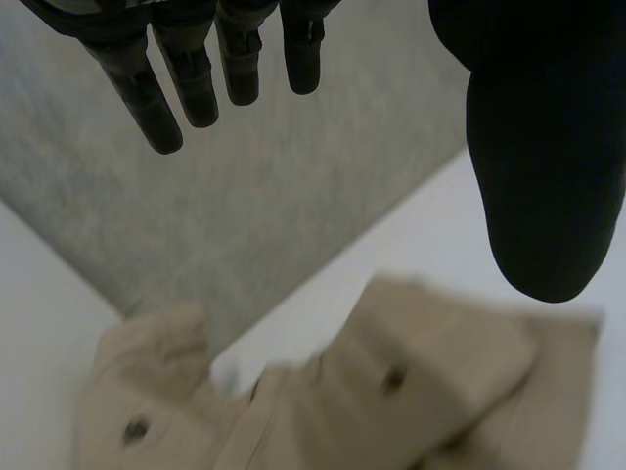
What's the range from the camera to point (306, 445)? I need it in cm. Somewhere near 24.6 centimeters.
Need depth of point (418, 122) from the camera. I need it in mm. Close to 583 millimeters.
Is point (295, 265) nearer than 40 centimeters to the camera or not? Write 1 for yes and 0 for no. 0
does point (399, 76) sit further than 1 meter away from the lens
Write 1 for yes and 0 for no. 0
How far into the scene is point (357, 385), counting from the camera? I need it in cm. 26.3 centimeters.
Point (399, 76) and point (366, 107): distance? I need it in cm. roughly 6.8 centimeters
